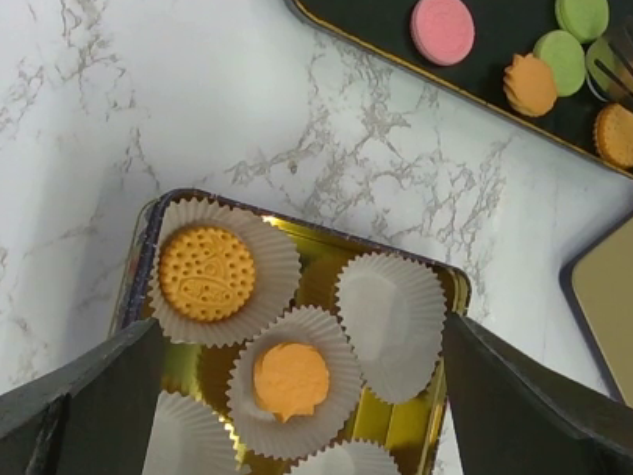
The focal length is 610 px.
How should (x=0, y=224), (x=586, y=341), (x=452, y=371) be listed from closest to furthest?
1. (x=452, y=371)
2. (x=0, y=224)
3. (x=586, y=341)

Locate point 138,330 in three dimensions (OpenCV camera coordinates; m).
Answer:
(-0.039, 0.020, 0.132)

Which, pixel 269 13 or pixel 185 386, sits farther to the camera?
pixel 269 13

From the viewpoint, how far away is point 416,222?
380 millimetres

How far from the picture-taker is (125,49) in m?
0.31

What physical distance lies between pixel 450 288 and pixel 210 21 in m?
0.19

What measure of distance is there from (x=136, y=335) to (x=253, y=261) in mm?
184

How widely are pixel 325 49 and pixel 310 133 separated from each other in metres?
0.05

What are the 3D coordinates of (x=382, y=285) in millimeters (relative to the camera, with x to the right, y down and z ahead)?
(36, 26, 335)

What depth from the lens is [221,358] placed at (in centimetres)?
28.9

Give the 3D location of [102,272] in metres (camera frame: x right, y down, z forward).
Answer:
(-0.105, 0.017, 0.298)

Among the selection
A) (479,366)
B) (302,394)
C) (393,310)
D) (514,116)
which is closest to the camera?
(479,366)

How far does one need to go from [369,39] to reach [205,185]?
133 millimetres

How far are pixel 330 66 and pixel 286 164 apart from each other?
0.213 feet

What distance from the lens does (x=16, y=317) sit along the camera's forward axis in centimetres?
28.1

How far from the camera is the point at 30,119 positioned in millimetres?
287

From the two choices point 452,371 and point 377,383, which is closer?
point 452,371

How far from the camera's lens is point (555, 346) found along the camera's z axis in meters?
0.43

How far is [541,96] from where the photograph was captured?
40.0cm

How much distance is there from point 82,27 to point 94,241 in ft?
0.34

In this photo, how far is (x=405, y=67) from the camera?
36.2 cm

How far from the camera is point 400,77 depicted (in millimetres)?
378
